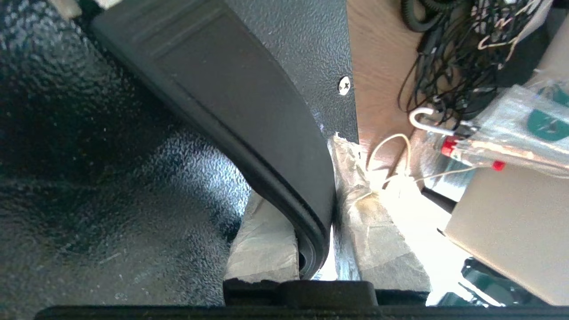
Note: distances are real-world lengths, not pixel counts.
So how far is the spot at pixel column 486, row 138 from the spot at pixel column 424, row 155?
26.5 cm
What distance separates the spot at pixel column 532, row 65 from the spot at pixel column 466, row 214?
47.4 cm
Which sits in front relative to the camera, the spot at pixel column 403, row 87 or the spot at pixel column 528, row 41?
The spot at pixel column 403, row 87
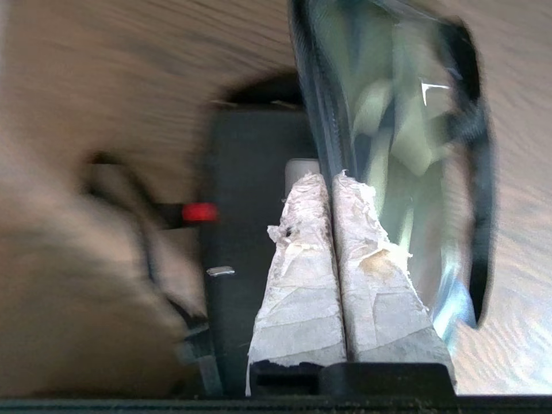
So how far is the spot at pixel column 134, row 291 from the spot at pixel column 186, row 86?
28.5 cm
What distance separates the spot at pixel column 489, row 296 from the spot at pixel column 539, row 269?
6.4 cm
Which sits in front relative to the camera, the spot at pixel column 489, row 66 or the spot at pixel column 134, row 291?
The spot at pixel column 489, row 66
